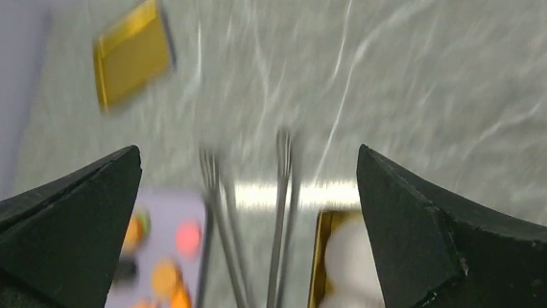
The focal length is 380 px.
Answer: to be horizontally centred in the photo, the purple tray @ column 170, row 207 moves right.
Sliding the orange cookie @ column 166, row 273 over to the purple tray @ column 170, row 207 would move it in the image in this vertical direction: up.
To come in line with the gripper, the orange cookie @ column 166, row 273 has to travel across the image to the right.
